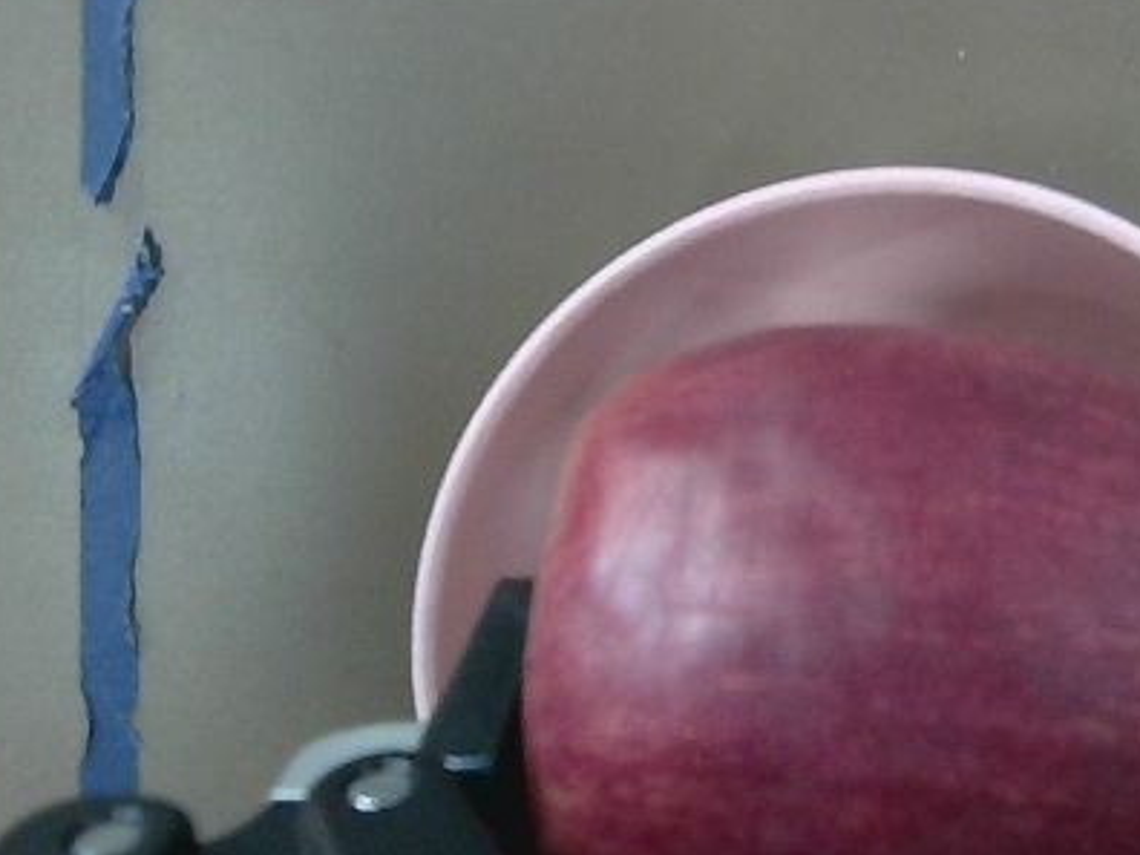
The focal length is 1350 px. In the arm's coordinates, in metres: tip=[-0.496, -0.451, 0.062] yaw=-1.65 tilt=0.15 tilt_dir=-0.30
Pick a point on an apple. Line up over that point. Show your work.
Apple: at (893, 631)
Where the gripper would land: (863, 650)
Gap right in the image ≈ 0.000 m
Gap up in the image ≈ 0.015 m
Image right, in the arm's axes = (cos(yaw), sin(yaw)) = (cos(-1.65), sin(-1.65)) = (-0.079, -0.997)
Image up, in the arm's axes = (-sin(yaw), cos(yaw)) = (0.997, -0.079)
Move = gap right × image right + gap up × image up = 0.000 × (-0.079, -0.997) + 0.015 × (0.997, -0.079) = (0.015, -0.001) m
Goal = tip + move = (-0.496, -0.451) + (0.015, -0.001) = (-0.481, -0.452) m
Length of the move = √(0.015² + (-0.001)²) = 0.015 m
Lined up already (within 0.02 m)? 0.015 < 0.02, so yes
